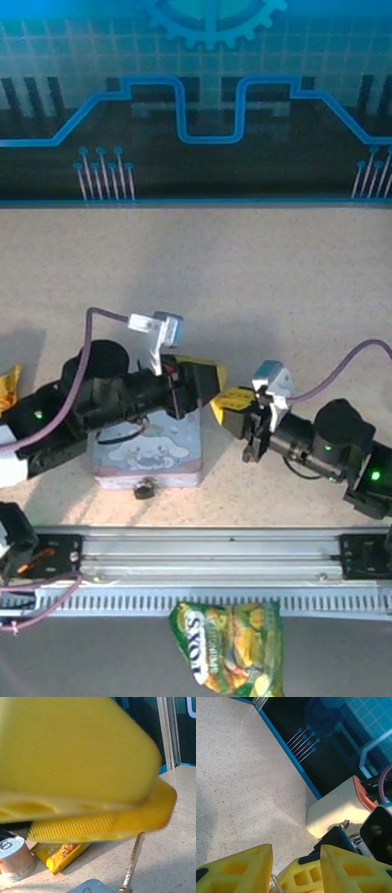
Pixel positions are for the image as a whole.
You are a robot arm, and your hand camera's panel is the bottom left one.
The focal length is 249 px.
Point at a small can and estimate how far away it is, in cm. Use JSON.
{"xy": [12, 857], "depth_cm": 47.5}
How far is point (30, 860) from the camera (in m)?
0.510
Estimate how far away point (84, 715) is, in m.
0.048
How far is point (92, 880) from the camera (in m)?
0.327
